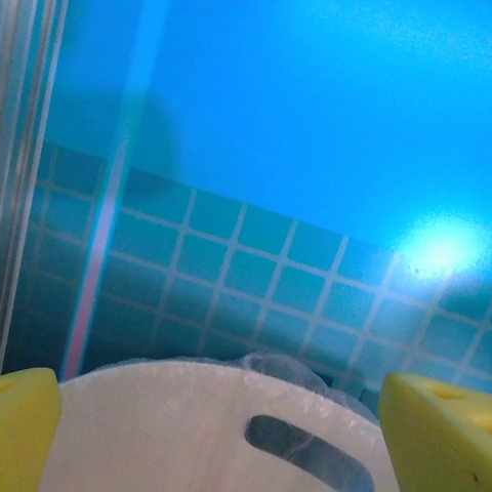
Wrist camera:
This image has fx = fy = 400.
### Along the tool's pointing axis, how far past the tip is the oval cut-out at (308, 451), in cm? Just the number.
10.7

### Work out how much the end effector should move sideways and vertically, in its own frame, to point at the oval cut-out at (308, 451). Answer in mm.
60 to the right and 171 down

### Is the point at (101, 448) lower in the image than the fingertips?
yes

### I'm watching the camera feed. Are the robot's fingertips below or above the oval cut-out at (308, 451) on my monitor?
above

